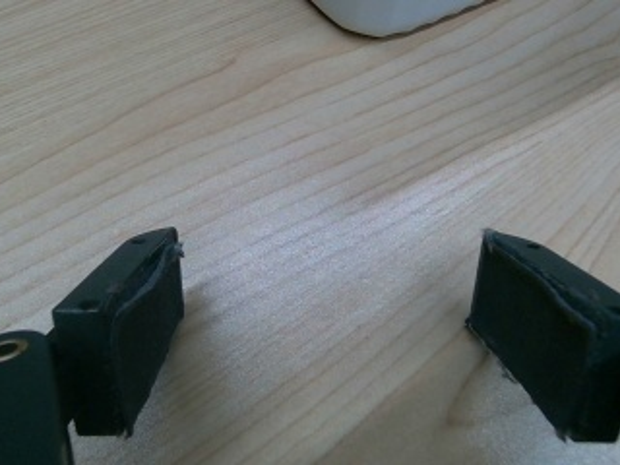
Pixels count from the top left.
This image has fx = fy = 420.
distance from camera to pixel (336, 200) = 4.8 in
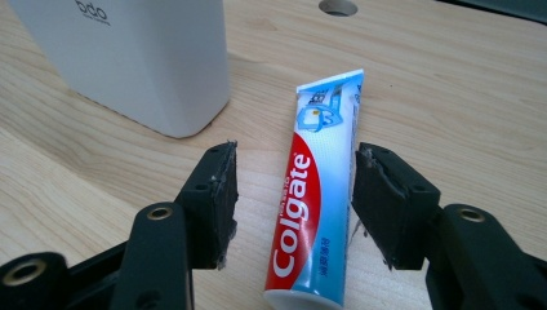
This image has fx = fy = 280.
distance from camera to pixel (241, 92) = 9.8 in
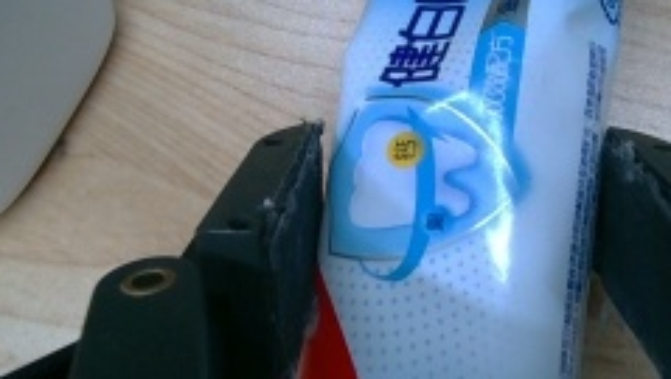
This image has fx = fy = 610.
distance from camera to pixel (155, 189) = 5.3 in
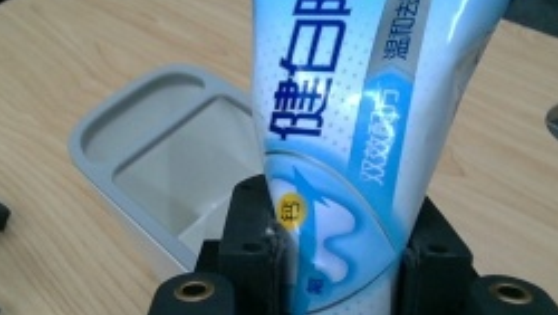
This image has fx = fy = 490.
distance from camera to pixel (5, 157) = 15.1 in
